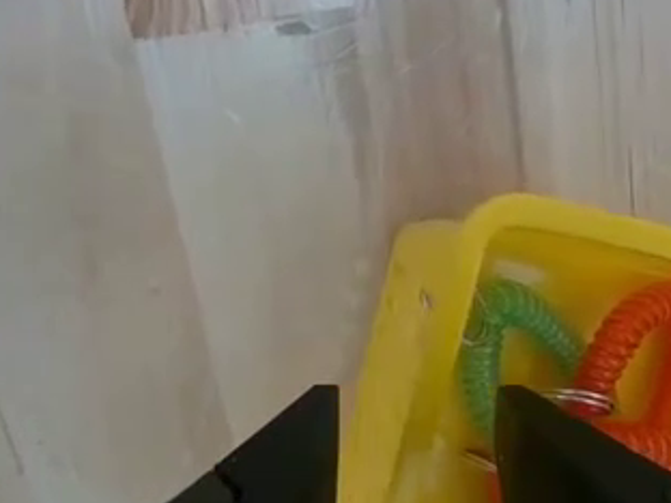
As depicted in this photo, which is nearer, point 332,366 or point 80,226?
point 80,226

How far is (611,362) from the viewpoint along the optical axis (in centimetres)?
13.8

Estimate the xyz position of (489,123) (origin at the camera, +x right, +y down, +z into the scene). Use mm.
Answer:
(35, -29, 158)

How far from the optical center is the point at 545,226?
0.098 m

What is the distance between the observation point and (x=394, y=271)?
0.154 metres

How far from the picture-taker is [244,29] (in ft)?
0.460

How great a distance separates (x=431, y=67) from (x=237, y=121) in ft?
0.142

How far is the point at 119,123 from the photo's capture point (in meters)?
0.137

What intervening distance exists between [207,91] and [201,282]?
39 mm

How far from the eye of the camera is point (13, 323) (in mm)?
139

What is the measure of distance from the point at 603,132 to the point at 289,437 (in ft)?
0.397

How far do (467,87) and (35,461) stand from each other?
0.123 meters

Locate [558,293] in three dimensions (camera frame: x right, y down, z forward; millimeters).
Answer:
(47, 9, 146)

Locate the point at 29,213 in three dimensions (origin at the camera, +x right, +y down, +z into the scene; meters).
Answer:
(-0.059, -0.007, 0.136)

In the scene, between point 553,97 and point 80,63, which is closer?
point 80,63

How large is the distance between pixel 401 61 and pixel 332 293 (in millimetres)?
52

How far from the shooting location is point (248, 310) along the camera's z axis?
152 mm

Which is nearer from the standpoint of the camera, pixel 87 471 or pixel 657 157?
pixel 87 471

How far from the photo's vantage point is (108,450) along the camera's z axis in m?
0.149

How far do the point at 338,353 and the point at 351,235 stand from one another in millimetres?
28

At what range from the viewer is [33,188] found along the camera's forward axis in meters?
0.135
